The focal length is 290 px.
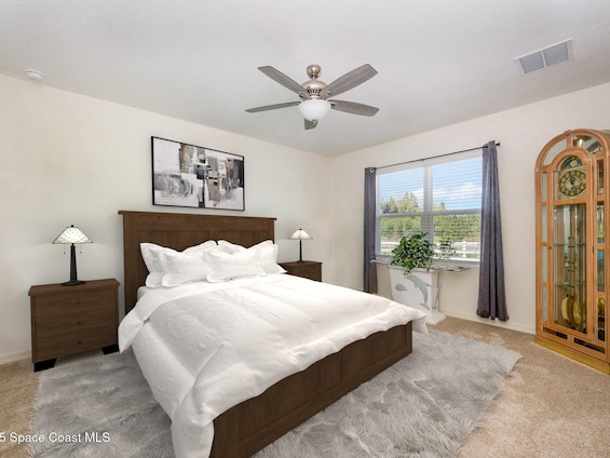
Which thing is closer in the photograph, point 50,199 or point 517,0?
point 517,0

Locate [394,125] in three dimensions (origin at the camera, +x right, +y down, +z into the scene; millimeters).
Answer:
(1199, -1374, 3882)

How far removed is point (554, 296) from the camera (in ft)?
9.25

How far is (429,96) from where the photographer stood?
9.96 feet

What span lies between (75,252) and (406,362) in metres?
3.25

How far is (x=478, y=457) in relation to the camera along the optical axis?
151 cm

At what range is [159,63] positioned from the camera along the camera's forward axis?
2455 mm

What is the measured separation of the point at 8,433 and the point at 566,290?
174 inches

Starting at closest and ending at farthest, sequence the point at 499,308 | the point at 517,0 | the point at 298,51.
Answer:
the point at 517,0 → the point at 298,51 → the point at 499,308

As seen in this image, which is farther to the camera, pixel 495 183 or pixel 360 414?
pixel 495 183

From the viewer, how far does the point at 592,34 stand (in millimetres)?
2049

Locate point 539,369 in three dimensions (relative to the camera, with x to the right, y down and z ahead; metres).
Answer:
(1.96, 1.18, 2.40)

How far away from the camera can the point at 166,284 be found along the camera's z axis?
116 inches

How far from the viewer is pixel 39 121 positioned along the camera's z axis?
288cm

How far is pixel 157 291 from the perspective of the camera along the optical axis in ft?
9.25

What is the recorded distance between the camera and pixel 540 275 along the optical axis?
292 centimetres

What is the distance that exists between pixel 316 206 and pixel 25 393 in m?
4.18

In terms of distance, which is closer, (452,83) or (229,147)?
(452,83)

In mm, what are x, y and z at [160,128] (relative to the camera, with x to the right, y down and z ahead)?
(-1732, -1210, 3562)

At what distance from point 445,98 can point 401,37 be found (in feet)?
4.22

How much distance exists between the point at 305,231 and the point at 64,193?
10.3 ft

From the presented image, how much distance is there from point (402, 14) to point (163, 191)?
3.02m

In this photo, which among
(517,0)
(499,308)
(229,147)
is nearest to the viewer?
(517,0)
